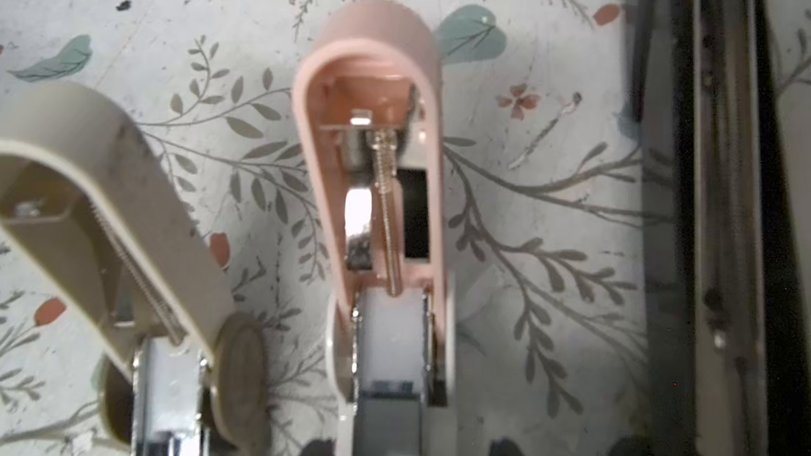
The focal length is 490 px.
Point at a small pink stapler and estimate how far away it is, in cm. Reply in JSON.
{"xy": [366, 96], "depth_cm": 7.7}
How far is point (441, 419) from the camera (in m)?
0.106
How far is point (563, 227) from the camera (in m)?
0.129
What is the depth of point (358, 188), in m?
0.091
